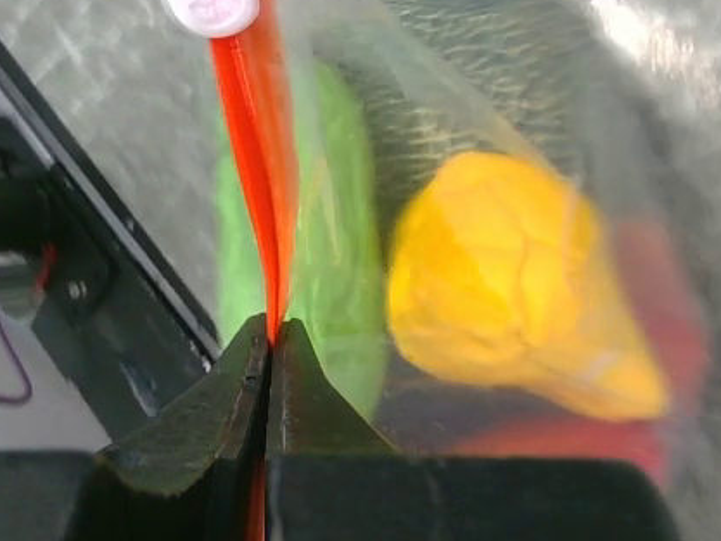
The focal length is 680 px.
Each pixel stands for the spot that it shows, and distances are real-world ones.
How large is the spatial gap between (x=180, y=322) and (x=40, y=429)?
0.658 ft

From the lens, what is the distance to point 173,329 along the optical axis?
483mm

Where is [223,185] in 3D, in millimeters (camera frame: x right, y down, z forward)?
(-92, -57, 450)

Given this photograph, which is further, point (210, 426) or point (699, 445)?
point (699, 445)

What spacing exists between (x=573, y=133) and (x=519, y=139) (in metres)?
0.025

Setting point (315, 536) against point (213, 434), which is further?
point (213, 434)

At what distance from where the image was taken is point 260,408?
96mm

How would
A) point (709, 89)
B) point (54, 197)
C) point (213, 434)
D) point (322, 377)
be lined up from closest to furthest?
point (213, 434), point (322, 377), point (709, 89), point (54, 197)

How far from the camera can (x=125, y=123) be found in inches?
19.51

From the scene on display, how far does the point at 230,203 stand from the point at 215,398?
0.363 meters

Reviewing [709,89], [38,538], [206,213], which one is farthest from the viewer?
[206,213]

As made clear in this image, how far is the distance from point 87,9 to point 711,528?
0.525 meters

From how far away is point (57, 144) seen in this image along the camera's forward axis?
535 millimetres

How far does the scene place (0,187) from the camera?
496 mm

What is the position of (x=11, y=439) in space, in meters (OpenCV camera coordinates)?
(-0.315, 0.153, 0.590)

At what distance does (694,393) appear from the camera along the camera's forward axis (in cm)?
32.7

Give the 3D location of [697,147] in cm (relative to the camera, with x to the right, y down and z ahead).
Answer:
(15.1, -5.6, 31.8)

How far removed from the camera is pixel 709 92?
0.314m

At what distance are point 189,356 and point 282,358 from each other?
1.256ft

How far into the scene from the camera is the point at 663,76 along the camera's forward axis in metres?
0.322

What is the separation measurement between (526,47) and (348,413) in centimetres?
29.9

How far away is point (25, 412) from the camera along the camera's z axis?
57.9cm
